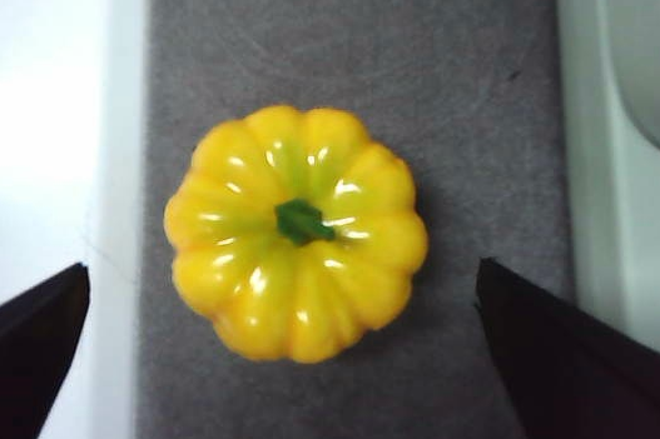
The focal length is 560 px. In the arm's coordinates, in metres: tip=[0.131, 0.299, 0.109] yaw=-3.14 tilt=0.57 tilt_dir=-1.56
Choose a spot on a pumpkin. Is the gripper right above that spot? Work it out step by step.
Pumpkin: at (296, 237)
Where the gripper would land: (285, 275)
Offset right in the picture: about 0.003 m
Offset up in the picture: about 0.011 m
Picture right, in the arm's axes = (cos(yaw), sin(yaw)) = (cos(-3.14), sin(-3.14)) = (-1.000, -0.002)
Picture up, in the arm's axes = (-sin(yaw), cos(yaw)) = (0.002, -1.000)
Move = offset right * picture right + offset up * picture up = 0.003 * (-1.000, -0.002) + 0.011 * (0.002, -1.000) = (-0.003, -0.011) m
Goal = tip + move = (0.131, 0.299) + (-0.003, -0.011) = (0.128, 0.288) m
Distance to move = sqrt((-0.003)^2 + (-0.011)^2) = 0.011 m
Lined up (within 0.02 m)? 0.011 < 0.02, so yes
